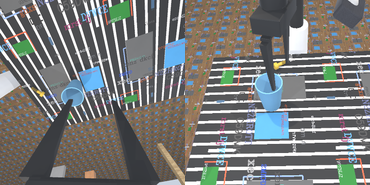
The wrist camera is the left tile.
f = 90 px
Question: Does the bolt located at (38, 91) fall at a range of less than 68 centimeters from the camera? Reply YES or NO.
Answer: YES.

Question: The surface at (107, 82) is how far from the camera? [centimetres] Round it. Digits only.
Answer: 40

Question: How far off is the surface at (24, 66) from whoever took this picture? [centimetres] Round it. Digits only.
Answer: 35

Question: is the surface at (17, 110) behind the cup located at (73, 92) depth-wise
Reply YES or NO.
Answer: YES.

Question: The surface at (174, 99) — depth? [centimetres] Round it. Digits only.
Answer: 147

